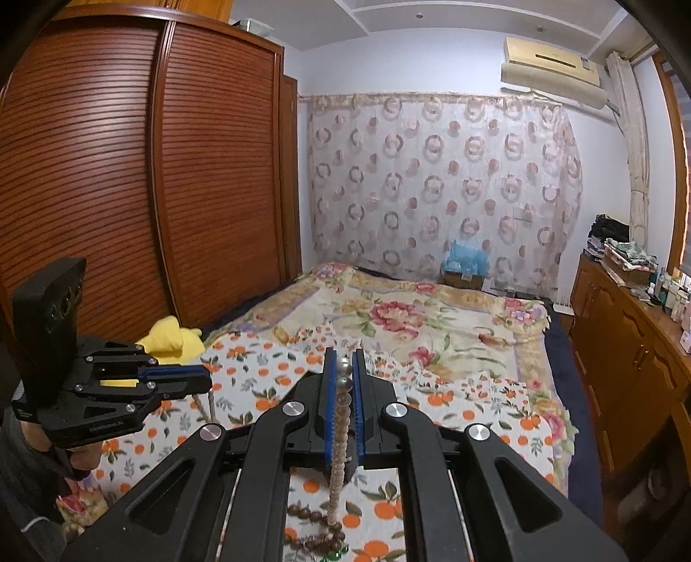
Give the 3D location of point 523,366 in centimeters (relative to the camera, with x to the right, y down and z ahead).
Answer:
(68.4, 28.6, 82.1)

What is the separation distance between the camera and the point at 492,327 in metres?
1.082

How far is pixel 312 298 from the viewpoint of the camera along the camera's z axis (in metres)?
1.312

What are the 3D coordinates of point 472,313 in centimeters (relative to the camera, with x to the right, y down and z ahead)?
(63.4, 10.7, 120.5)

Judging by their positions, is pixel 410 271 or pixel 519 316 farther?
pixel 410 271

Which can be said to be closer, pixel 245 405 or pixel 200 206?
pixel 245 405

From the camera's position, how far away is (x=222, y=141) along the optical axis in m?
0.932

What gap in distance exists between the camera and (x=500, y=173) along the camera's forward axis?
1.587 metres

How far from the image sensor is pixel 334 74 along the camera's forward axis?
1.778m

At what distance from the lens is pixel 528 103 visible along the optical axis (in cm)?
122.8

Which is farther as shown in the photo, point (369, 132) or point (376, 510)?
point (369, 132)

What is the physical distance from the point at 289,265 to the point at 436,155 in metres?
1.369

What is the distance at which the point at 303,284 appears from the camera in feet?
4.735

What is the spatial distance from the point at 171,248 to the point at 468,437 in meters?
1.059

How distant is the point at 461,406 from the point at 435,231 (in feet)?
5.998

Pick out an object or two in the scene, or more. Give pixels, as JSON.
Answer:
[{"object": "pale bead necklace", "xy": [340, 427]}]

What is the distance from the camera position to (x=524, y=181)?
1508 millimetres

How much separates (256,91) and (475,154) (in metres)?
1.550
